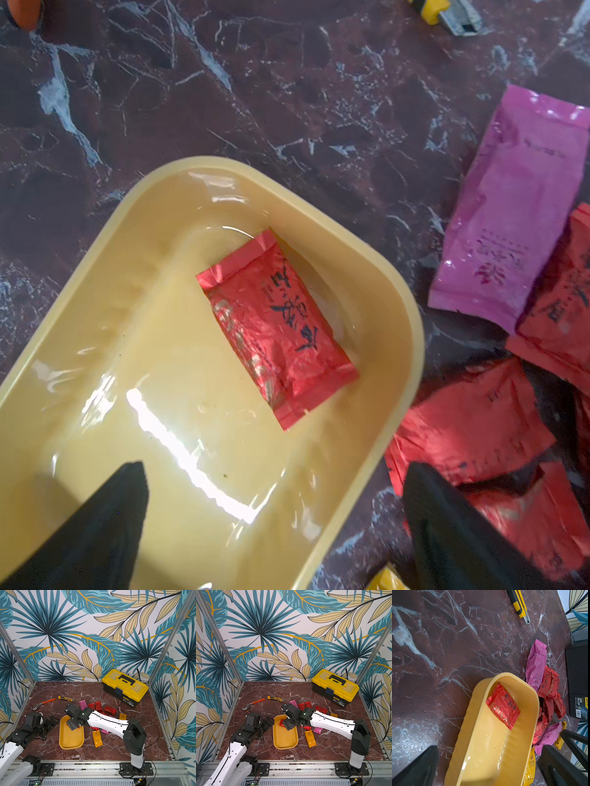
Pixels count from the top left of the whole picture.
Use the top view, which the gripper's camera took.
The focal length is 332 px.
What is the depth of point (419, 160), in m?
0.229
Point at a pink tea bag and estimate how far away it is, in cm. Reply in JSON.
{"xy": [510, 204], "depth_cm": 19.6}
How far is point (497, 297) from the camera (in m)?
0.201
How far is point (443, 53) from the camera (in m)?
0.233
